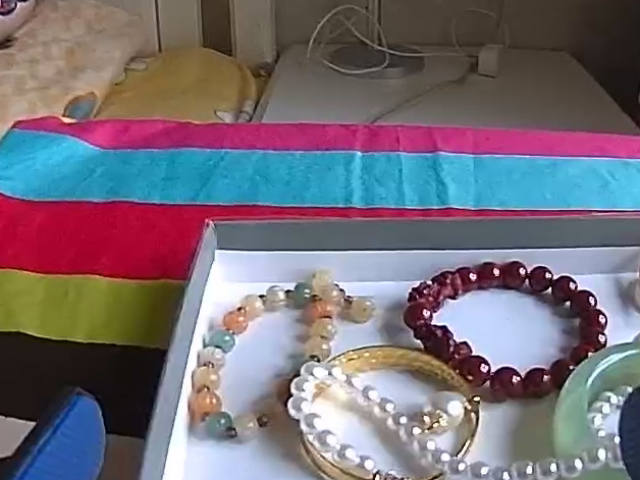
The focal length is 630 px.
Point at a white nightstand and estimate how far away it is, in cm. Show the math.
Position in the image: (542, 92)
Opposite edges: (269, 80), (604, 92)
Size in pixels = √((604 - 269)² + (92 - 80)²) = 335 px
Actual size ≈ 50.9 cm
Distance = focal length × actual size / size in pixels = 630 × 50.9 / 335 = 95.7 cm
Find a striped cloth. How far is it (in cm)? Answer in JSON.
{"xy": [44, 276], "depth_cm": 27.5}
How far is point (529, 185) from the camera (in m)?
0.36
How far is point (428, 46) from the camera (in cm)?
107.1
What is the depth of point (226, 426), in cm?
19.6
